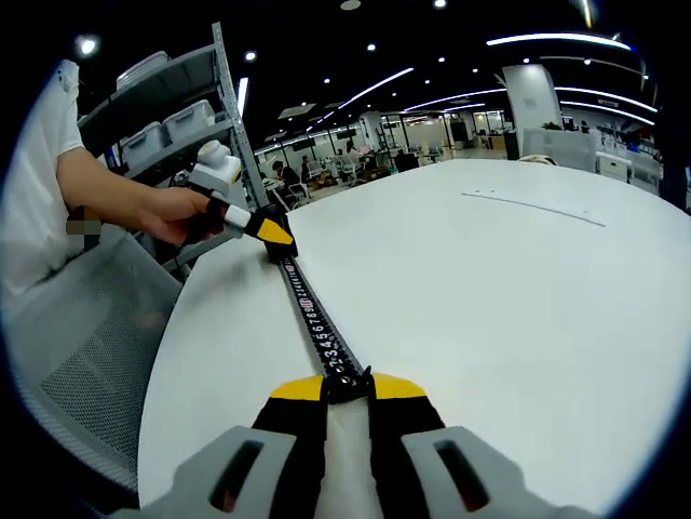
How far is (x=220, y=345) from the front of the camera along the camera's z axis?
0.19m

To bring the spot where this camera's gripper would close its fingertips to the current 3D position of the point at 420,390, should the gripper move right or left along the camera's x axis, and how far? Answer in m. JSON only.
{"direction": "right", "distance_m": 0.027}

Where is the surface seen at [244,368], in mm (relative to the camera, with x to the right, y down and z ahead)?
(-86, 84, 161)

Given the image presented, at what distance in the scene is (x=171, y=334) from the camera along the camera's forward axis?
0.758 ft

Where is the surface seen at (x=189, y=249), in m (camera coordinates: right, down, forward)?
(-0.827, -0.091, 0.971)

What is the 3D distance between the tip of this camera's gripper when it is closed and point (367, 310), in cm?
6.9

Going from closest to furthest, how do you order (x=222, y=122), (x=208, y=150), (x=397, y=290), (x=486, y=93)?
(x=397, y=290) < (x=208, y=150) < (x=222, y=122) < (x=486, y=93)

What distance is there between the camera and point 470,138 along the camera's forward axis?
5.05 metres

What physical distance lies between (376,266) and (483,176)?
490mm

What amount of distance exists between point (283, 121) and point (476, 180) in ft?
19.89

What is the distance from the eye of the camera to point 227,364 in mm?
167

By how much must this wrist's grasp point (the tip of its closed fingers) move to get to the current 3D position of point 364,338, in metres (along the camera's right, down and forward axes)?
(0.007, -0.009, 0.037)

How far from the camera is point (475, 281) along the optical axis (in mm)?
179

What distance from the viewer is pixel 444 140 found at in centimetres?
512.8

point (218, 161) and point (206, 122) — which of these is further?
point (206, 122)

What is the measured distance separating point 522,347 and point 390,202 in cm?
41.0

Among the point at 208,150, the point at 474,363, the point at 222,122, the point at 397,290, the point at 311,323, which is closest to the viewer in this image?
the point at 474,363

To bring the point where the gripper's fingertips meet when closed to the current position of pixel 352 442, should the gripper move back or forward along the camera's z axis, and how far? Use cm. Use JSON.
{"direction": "back", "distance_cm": 3.2}

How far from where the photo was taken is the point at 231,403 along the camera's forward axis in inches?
5.08

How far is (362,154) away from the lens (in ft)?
15.56

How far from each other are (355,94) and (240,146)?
17.088 feet

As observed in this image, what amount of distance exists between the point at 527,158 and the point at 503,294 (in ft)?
3.23

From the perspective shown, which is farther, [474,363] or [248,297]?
[248,297]

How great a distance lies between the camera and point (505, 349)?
113 millimetres

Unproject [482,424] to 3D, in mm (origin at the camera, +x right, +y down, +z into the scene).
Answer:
(67, 80, 81)

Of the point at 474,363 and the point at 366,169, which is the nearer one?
the point at 474,363

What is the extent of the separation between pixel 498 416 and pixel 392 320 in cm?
10.7
